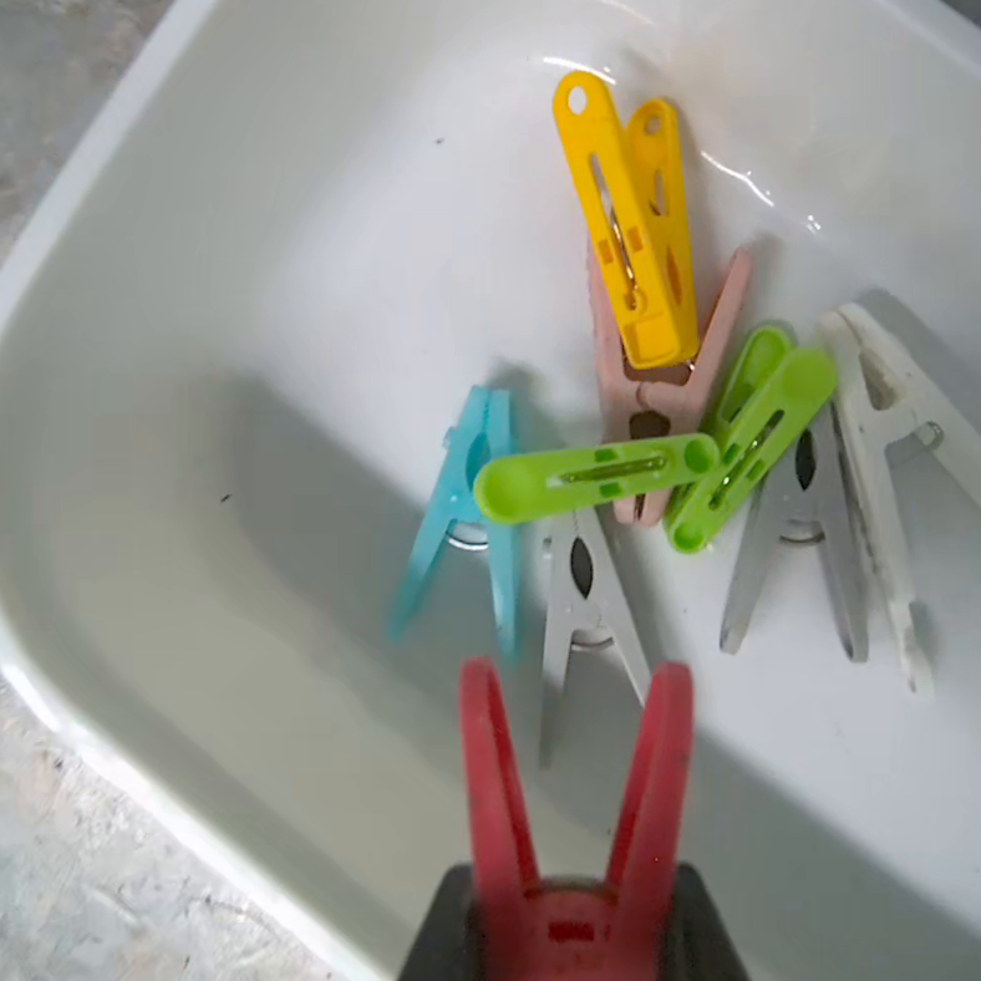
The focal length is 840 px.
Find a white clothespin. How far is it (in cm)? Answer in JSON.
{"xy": [893, 405], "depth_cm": 18.2}
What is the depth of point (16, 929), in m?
0.192
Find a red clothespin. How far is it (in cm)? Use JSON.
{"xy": [569, 934], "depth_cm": 8.2}
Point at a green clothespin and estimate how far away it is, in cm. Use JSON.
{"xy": [552, 483], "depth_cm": 16.3}
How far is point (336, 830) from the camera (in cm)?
14.2
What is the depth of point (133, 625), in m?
0.148
